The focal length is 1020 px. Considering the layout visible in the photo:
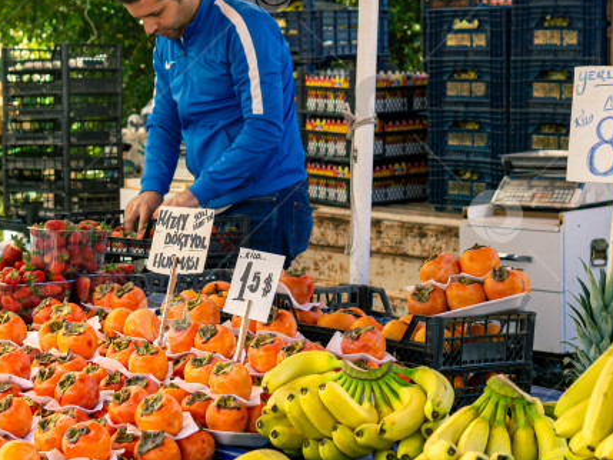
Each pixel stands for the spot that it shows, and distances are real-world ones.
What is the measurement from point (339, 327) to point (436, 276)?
0.30 meters

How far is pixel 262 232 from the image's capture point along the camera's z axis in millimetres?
3798

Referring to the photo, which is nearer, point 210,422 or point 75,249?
point 210,422

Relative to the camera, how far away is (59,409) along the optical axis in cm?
238

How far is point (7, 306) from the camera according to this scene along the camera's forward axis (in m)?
3.25

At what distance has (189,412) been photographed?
2.34 metres

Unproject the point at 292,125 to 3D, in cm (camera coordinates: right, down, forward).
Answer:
(-6, -41, 402)

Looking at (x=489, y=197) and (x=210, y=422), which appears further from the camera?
(x=489, y=197)

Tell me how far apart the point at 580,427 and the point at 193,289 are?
178 cm

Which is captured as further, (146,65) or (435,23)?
(146,65)

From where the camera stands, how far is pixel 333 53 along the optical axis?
710 centimetres

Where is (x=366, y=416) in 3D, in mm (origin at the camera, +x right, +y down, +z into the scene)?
(114, 356, 1957)

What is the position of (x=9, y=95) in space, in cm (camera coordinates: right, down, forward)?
(-171, -78, 577)

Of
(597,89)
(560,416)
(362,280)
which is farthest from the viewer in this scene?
(362,280)

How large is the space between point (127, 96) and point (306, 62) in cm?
444

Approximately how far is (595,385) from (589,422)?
11cm

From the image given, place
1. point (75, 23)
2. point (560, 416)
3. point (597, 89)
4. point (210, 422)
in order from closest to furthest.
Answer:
1. point (560, 416)
2. point (210, 422)
3. point (597, 89)
4. point (75, 23)

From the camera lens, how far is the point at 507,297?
2.55 metres

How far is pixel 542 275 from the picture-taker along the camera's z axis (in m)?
5.08

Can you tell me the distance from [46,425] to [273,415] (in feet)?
1.68

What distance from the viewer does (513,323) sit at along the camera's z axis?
105 inches

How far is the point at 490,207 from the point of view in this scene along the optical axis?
529 cm

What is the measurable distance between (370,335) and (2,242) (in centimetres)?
207
